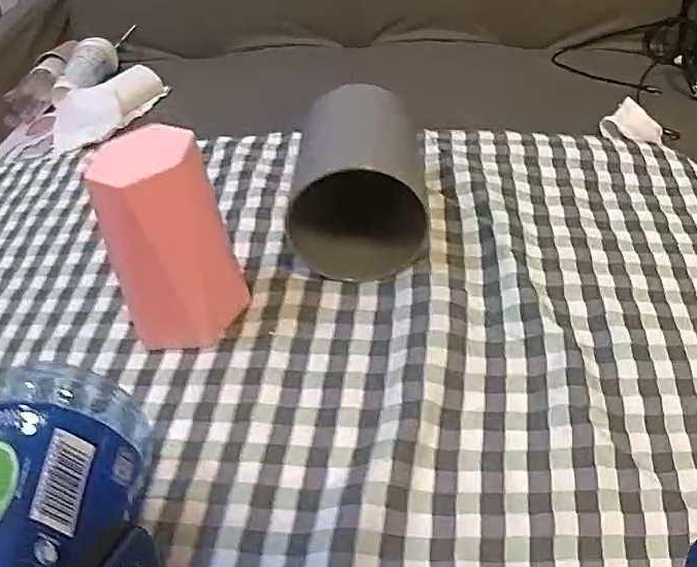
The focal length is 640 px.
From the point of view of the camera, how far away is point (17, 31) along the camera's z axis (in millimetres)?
993

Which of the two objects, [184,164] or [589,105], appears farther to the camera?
[589,105]

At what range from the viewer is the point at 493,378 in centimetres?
27.6

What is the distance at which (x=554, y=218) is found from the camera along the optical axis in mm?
355

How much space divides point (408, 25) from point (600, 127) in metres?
0.418

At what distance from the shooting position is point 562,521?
21.9 cm

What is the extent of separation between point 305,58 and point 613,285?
858 mm

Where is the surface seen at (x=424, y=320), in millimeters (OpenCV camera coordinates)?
(35, 17, 297)

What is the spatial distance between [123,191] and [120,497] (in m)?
0.121

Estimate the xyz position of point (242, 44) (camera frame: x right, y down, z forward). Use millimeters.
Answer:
(-201, -440, 1107)

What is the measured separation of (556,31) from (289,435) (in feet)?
3.231

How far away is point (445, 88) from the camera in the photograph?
92.2 cm

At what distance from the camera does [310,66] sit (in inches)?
40.09

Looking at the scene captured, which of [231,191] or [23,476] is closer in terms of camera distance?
[23,476]

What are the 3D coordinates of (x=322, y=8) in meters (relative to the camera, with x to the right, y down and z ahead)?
(-0.056, -0.487, 1.056)

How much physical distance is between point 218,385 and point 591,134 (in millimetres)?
685

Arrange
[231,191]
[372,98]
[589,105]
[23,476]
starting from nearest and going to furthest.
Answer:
[23,476]
[372,98]
[231,191]
[589,105]

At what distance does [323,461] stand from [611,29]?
3.349ft

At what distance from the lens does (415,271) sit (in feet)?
1.063

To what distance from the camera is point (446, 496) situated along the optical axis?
23.5 centimetres

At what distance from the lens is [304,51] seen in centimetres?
107.3

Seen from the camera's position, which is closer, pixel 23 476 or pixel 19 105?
pixel 23 476

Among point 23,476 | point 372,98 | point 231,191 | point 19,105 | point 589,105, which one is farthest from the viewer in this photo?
point 19,105
